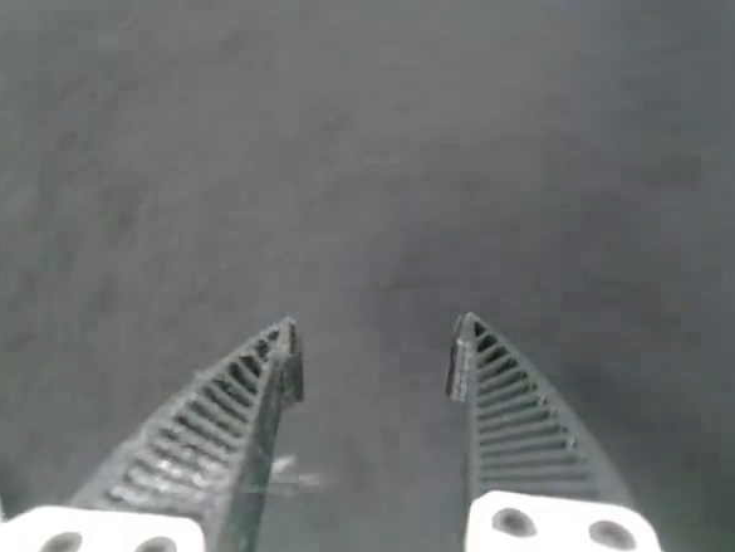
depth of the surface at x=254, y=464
approx. 96 millimetres

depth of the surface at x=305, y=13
approx. 188 millimetres

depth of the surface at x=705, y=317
approx. 159 millimetres

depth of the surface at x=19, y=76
approx. 196 millimetres

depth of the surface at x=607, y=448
approx. 156 millimetres

